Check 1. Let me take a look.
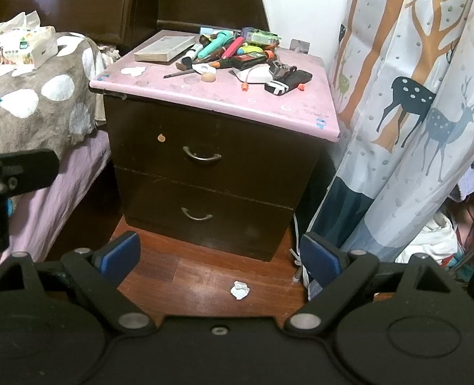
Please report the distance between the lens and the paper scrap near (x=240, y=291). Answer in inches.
29.4
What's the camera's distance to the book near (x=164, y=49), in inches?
21.7
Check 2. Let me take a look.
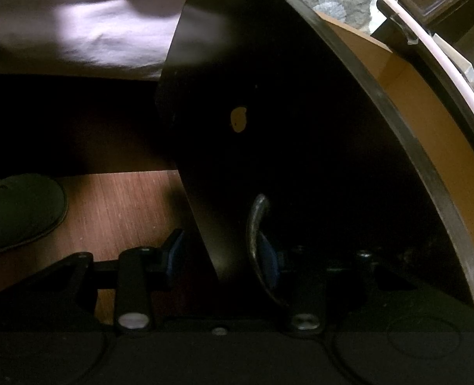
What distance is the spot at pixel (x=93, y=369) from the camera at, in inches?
1.6
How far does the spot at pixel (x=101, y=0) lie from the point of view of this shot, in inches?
8.4
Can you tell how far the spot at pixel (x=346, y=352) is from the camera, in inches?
1.9
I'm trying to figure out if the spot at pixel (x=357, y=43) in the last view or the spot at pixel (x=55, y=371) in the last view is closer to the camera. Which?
spot at pixel (x=55, y=371) in the last view
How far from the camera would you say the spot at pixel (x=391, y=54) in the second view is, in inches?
12.2
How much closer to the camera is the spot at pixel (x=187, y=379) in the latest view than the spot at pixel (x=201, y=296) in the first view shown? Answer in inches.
27.0
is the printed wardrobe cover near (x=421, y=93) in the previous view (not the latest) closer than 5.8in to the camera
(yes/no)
No.
